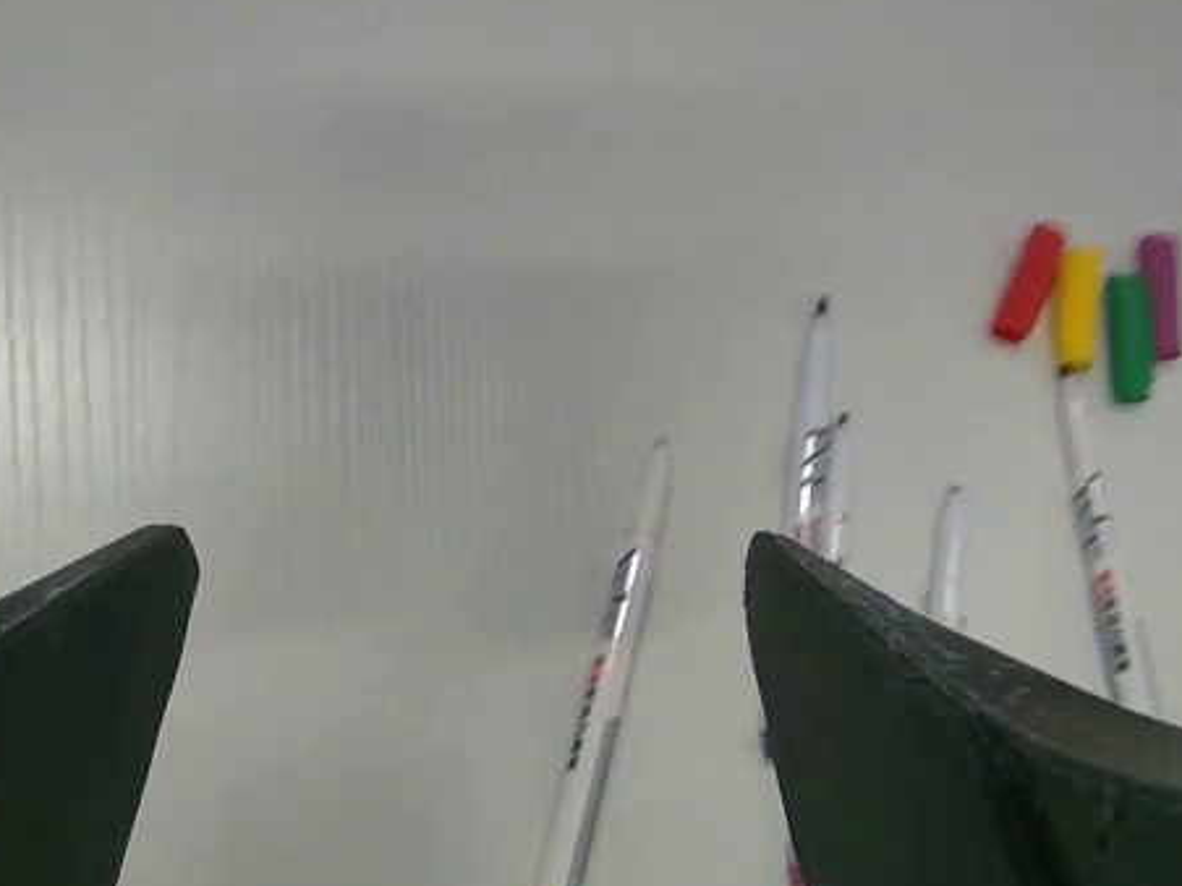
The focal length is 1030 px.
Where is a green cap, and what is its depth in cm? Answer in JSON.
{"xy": [1131, 338], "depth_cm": 32.7}
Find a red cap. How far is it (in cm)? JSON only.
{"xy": [1039, 260], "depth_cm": 32.6}
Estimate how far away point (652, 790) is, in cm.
26.5
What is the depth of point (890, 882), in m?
0.093
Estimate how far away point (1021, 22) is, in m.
0.358
